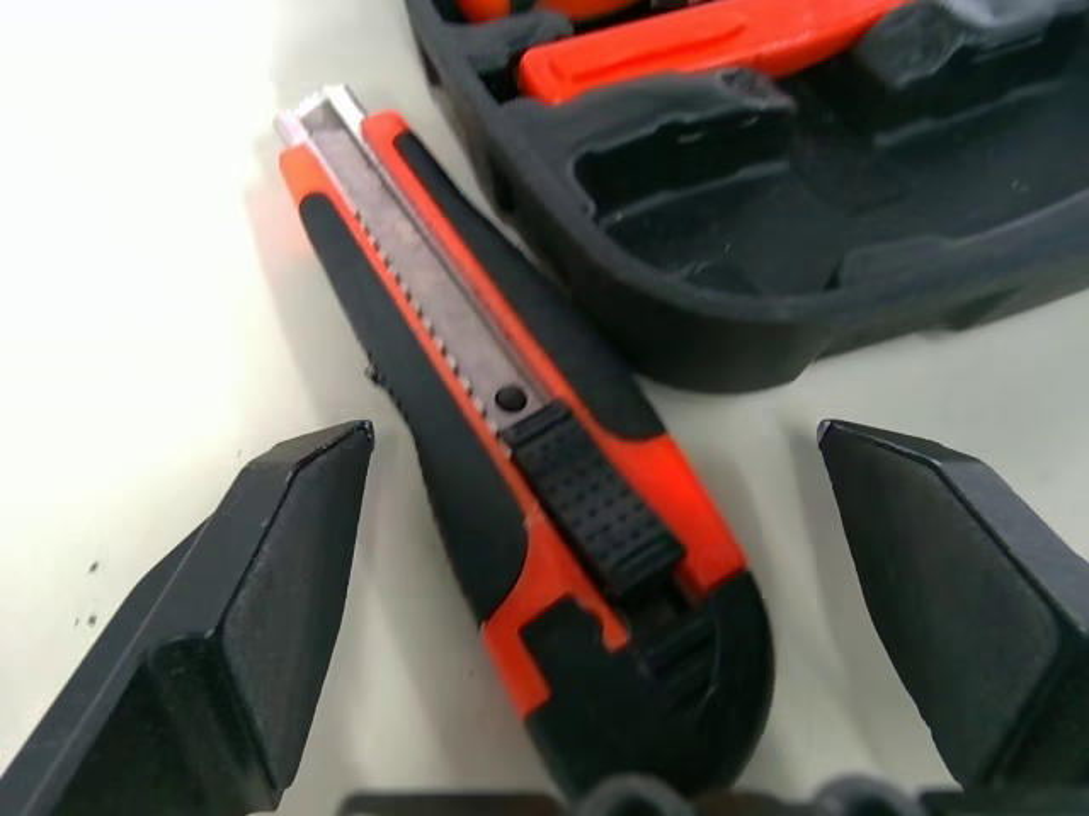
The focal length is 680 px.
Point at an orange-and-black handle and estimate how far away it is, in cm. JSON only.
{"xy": [599, 561], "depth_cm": 8.8}
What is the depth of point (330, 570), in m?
0.09
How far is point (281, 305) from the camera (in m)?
0.13
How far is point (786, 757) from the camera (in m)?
0.09
